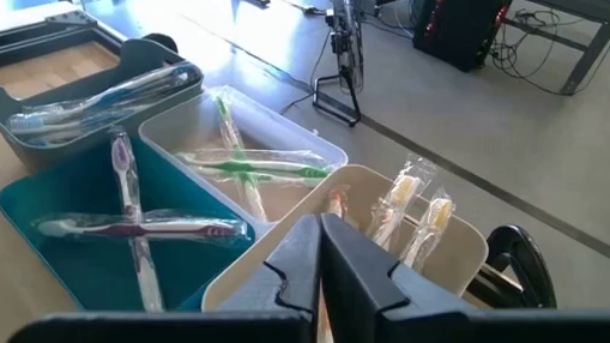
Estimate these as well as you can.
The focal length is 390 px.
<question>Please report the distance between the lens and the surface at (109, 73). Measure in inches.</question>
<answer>Estimated at 18.5 inches.</answer>
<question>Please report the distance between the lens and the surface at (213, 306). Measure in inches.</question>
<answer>Estimated at 9.6 inches.</answer>
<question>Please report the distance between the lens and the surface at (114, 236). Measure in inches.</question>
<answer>Estimated at 12.2 inches.</answer>
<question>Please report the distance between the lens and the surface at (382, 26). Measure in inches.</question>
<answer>Estimated at 120.7 inches.</answer>
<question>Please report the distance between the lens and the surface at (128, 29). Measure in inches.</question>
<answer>Estimated at 99.0 inches.</answer>
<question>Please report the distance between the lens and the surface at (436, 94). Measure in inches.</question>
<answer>Estimated at 93.9 inches.</answer>
